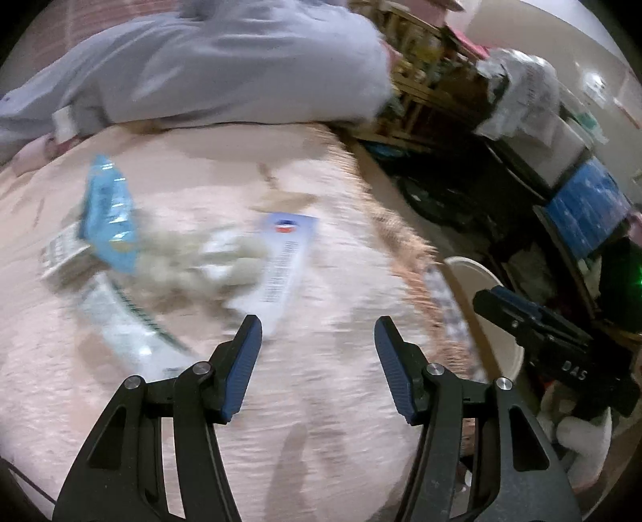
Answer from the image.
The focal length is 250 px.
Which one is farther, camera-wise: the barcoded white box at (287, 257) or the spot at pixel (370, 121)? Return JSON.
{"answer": "spot at pixel (370, 121)"}
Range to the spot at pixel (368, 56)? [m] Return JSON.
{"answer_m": 0.252}
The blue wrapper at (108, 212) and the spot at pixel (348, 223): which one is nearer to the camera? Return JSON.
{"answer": "blue wrapper at (108, 212)"}
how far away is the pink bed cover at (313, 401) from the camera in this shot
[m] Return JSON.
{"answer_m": 0.151}
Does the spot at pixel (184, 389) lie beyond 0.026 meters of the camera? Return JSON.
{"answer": true}
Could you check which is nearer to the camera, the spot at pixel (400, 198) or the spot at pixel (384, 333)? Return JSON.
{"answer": "spot at pixel (384, 333)"}
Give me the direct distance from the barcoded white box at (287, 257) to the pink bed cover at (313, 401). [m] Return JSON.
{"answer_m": 0.111}
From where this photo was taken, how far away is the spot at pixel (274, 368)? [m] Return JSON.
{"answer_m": 0.159}
